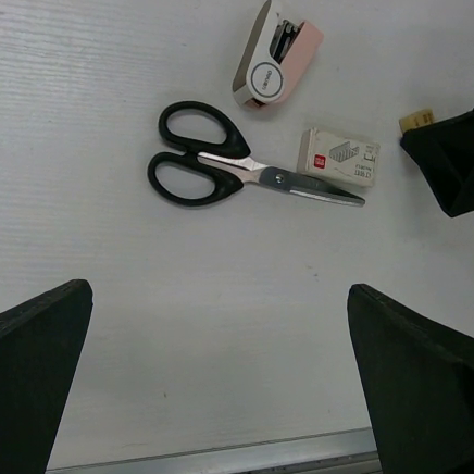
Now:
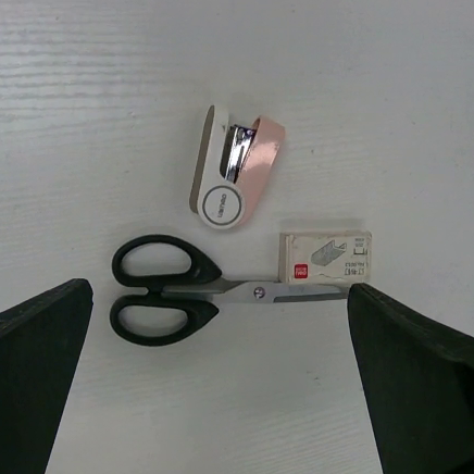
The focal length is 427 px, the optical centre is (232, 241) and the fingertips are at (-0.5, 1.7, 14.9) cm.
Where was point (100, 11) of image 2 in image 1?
out of view
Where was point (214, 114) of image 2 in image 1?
[270, 5]
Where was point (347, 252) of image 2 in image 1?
[358, 155]
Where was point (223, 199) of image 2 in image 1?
[268, 74]
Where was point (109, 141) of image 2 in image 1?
[172, 16]
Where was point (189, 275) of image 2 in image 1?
[222, 147]
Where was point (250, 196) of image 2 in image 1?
[288, 82]
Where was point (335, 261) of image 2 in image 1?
[348, 160]
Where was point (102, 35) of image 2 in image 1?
out of view
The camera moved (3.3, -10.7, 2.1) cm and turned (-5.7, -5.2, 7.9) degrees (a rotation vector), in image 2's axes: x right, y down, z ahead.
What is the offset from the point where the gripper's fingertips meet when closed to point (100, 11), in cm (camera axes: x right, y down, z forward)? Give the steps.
In image 1: out of view, so can't triangulate
Depth ≈ 21.8 cm
Right of the camera ≈ -6.8 cm
Down from the camera ≈ -11.9 cm
Offset = (right, down, depth) − fingertips = (-6.8, -11.9, 21.8) − (-0.5, 1.7, 14.9) = (-6.3, -13.6, 6.9) cm
Between the fingers? no
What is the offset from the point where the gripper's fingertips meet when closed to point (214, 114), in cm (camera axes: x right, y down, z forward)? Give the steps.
In image 1: (270, 5)
Lens distortion: small
Corrected for the turn = (270, 5) rotated by (5.7, 5.2, -7.9) degrees = (275, -62)
Shift in y = -62 − 114 = -176 px
Pixels from centre = -62 − 241 = -303 px
Depth = (focal length × move down − pixels from centre × move ahead) ÷ shift = (427 × (-10.7) − (-303) × 2.1) ÷ (-176) = (-4568.9 − (-636.3)) ÷ (-176) = -3932.6 ÷ (-176) = 22.3 cm
Right of the camera = (x − centre x) × depth ÷ focal length = (214 − 232) × 22.3 ÷ 427 = -0.9 cm
Down from the camera = (y − centre y) × depth ÷ focal length = (114 − 241) × 22.3 ÷ 427 = -6.6 cm
Offset = (right, down, depth) − fingertips = (-0.9, -6.6, 22.3) − (-0.5, 1.7, 14.9) = (-0.4, -8.3, 7.4) cm
Between the fingers? no
